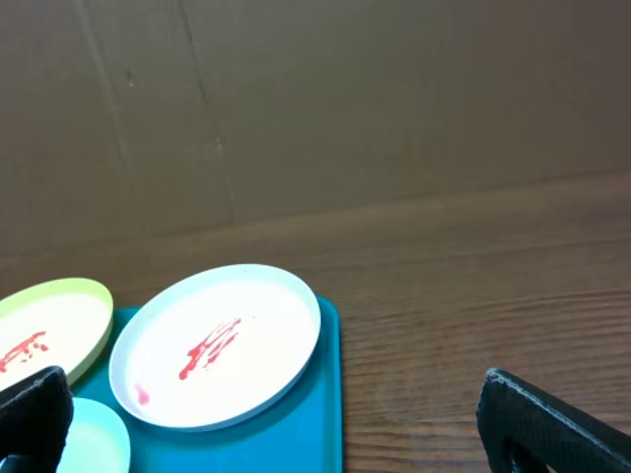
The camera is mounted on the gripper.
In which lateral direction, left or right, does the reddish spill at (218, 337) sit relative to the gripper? left
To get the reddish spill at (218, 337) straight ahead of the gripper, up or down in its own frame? down
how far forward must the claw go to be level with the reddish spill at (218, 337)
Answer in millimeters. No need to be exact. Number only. 242
